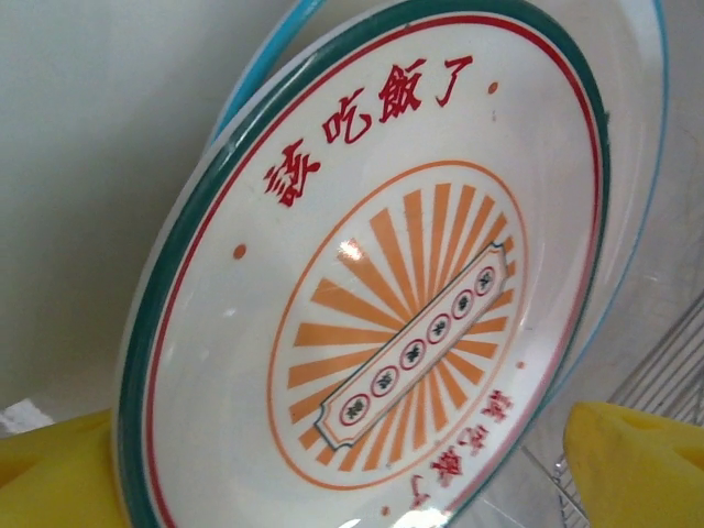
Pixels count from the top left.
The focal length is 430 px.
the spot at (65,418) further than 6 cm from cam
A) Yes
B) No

A) Yes

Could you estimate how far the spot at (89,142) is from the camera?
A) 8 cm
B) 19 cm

A) 8 cm

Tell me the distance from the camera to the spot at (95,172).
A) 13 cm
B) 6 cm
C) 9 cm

C) 9 cm

